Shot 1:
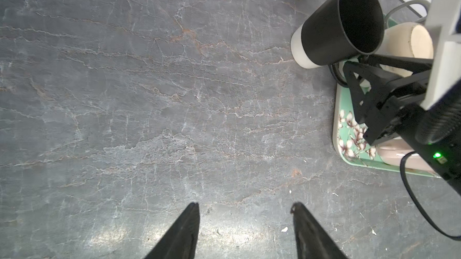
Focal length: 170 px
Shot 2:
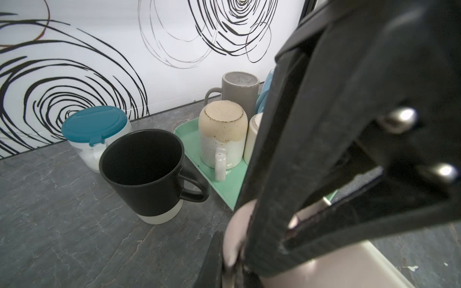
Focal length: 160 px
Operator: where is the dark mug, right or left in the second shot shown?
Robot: left
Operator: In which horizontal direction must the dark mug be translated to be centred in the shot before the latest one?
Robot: left
